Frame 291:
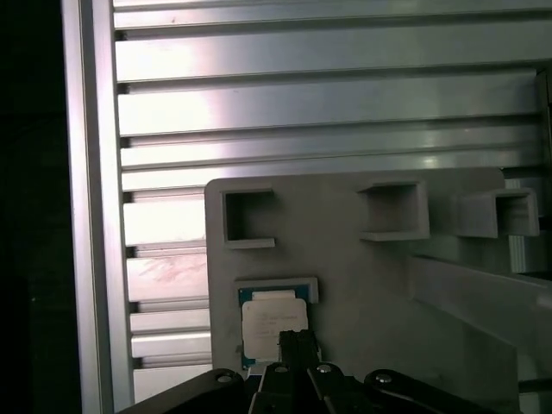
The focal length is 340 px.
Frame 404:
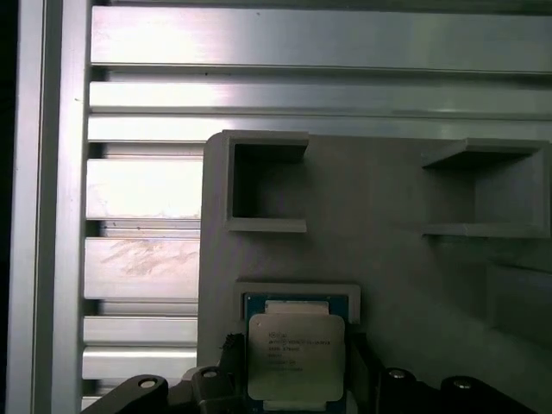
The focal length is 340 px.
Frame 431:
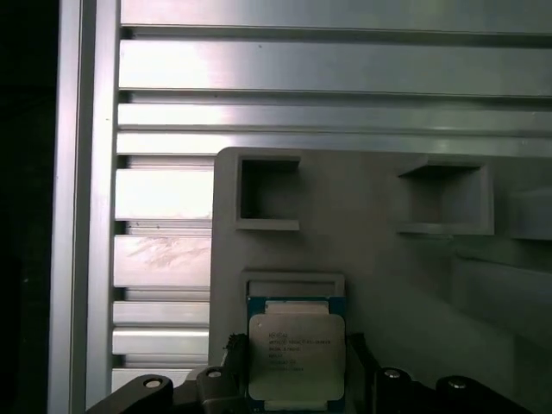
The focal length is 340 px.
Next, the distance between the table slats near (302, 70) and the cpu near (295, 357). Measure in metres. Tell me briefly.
0.161 m
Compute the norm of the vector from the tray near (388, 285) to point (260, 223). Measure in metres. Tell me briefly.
About 0.091 m, straight-line.
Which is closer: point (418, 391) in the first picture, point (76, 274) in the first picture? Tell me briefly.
Going with point (418, 391) in the first picture.
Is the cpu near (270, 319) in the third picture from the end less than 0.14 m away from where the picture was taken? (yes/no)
no
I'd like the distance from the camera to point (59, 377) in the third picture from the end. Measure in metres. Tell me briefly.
The depth is 1.057 m.
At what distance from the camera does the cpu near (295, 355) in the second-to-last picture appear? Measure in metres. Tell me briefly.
It's roughly 0.149 m from the lens.
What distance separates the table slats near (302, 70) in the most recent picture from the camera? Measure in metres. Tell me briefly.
Close to 0.208 m.
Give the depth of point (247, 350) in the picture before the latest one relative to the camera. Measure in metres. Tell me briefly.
I'd estimate 0.148 m.
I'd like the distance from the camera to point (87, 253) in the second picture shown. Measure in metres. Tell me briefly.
Point (87, 253) in the second picture shown sits about 0.171 m away.
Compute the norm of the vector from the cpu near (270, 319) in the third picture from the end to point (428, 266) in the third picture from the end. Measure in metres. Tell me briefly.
It comes to 0.106 m.
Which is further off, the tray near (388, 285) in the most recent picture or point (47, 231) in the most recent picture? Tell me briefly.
Point (47, 231) in the most recent picture is further away.
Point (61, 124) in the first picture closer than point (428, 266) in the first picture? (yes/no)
no
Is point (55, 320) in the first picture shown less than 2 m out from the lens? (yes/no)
yes
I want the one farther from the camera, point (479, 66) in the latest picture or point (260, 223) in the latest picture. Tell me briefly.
Probably point (479, 66) in the latest picture.
